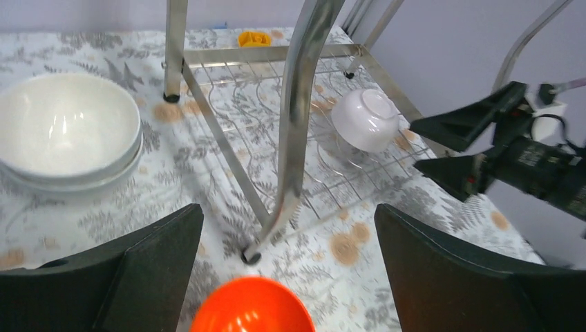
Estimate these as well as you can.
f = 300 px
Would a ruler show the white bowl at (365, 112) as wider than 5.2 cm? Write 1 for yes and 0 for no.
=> 1
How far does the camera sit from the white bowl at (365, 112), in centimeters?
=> It's 43.7 cm away.
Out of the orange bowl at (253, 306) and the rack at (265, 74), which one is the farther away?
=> That would be the rack.
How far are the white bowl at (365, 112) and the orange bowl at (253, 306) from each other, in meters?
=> Around 0.303 m, point to point.
